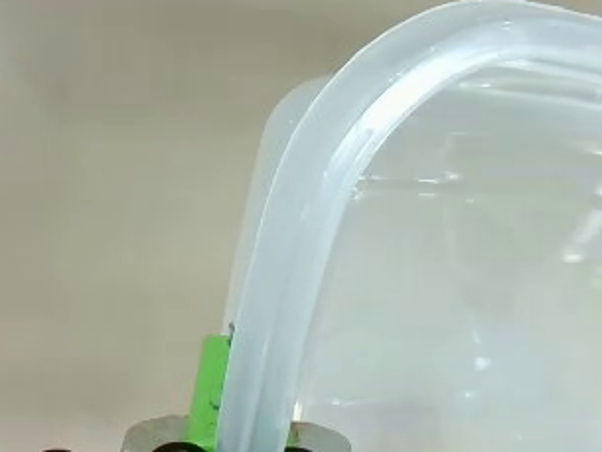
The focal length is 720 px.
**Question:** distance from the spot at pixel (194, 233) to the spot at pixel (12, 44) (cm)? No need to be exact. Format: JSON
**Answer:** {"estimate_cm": 13}

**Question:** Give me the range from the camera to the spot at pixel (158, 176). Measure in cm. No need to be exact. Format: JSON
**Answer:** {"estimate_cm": 35}

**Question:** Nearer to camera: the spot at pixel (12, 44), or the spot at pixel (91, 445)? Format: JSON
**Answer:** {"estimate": "spot at pixel (12, 44)"}

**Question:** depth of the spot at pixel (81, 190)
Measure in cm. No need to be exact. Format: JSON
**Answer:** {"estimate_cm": 33}

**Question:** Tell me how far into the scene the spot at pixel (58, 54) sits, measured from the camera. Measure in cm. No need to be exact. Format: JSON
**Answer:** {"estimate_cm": 31}

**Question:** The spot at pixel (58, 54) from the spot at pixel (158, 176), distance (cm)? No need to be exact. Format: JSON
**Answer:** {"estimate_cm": 8}

